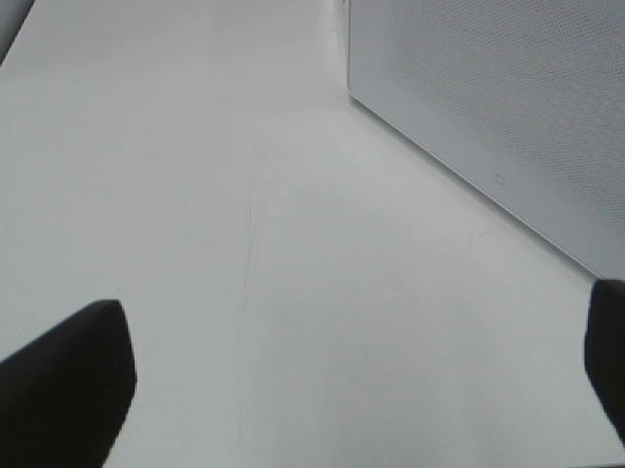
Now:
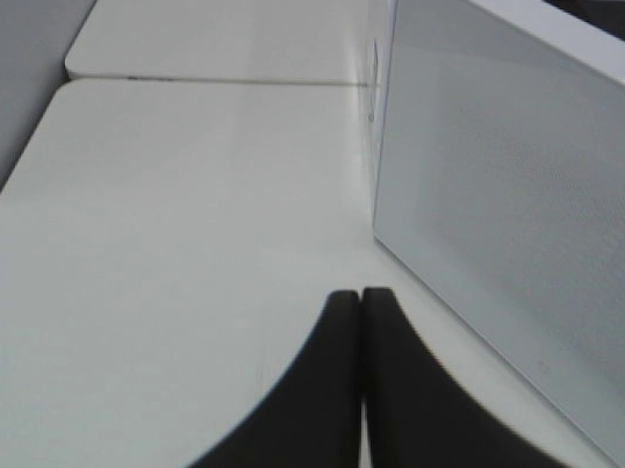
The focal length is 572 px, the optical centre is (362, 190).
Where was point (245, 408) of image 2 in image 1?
[236, 232]
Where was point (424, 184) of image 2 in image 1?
[389, 24]
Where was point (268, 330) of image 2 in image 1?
[254, 174]
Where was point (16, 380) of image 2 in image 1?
[26, 219]
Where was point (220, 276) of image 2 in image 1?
[207, 135]
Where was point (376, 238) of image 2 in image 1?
[352, 97]
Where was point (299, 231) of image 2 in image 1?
[279, 97]
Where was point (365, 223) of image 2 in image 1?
[340, 89]
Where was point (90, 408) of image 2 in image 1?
[95, 237]
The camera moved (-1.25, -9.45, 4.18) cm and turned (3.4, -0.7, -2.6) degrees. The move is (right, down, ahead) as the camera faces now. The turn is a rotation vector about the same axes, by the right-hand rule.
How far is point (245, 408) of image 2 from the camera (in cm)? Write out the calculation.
Match in image 1: (236, 232)
Lens distortion: small
With the camera's turn undone = (236, 232) rotated by (-3.4, 0.7, 2.6) degrees = (240, 261)
Parallax in y = 261 - 408 = -147 px
Pixels from centre = 261 - 190 = 71 px
Depth = (focal length · move down - pixels from centre · move ahead) / parallax = (572 · (-9.45) - 71 · 4.18) / (-147) = (-5405.4 - 296.78) / (-147) = -5702.18 / (-147) = 38.8 cm
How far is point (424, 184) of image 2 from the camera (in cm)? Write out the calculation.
Match in image 1: (389, 24)
Lens distortion: small
With the camera's turn undone = (389, 24) rotated by (-3.4, 0.7, 2.6) degrees = (402, 62)
Parallax in y = 62 - 184 = -122 px
Pixels from centre = 62 - 190 = -128 px
Depth = (focal length · move down - pixels from centre · move ahead) / parallax = (572 · (-9.45) - (-128) · 4.18) / (-122) = (-5405.4 - (-535.04)) / (-122) = -4870.36 / (-122) = 39.9 cm
